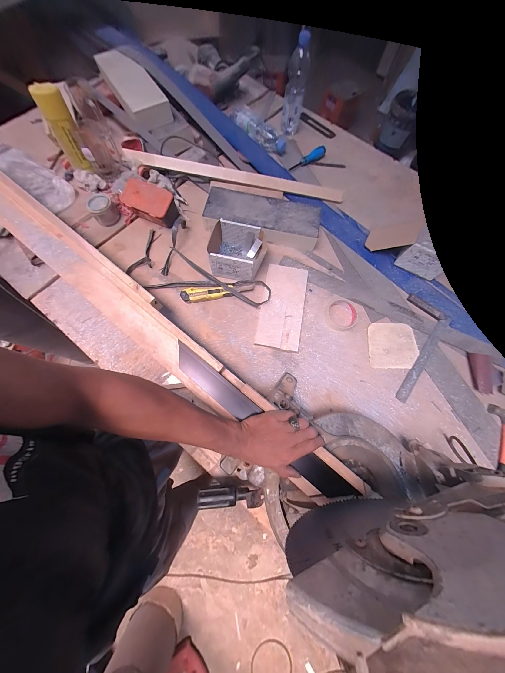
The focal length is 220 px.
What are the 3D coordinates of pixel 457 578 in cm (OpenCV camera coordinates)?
(15.4, 18.1, 16.5)

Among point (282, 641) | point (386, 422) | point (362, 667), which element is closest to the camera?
point (362, 667)

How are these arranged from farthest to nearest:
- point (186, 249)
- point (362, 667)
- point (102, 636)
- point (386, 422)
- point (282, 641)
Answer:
point (282, 641)
point (186, 249)
point (386, 422)
point (102, 636)
point (362, 667)

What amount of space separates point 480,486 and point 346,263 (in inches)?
22.31

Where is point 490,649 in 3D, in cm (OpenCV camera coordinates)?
(13.8, 18.2, 12.8)

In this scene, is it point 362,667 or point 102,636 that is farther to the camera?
point 102,636

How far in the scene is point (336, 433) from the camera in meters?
0.46

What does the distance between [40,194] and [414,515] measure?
1.06 m

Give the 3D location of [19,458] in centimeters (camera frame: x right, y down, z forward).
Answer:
(-21.8, 11.5, 20.7)

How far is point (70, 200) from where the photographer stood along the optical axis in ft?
2.17

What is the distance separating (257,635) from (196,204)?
1.76 metres

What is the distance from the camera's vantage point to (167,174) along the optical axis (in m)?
0.69

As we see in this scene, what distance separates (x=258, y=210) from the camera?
0.64 m

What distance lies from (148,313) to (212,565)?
1279 millimetres

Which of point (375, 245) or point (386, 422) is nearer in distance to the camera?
point (386, 422)

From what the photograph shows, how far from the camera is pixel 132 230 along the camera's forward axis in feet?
2.12

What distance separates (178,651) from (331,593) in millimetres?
1374

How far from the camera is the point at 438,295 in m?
0.66

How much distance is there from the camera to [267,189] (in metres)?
0.71

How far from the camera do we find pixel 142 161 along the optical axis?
0.66 meters

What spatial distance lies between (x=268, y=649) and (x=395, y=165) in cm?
204.8

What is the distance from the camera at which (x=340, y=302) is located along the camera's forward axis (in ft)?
2.07

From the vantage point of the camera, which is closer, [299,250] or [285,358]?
[285,358]
